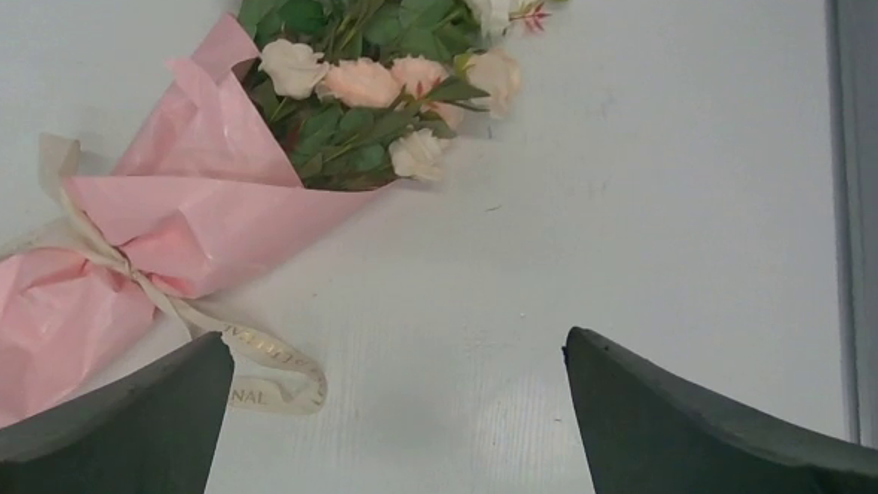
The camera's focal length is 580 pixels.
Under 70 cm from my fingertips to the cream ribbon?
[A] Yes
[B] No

[A]

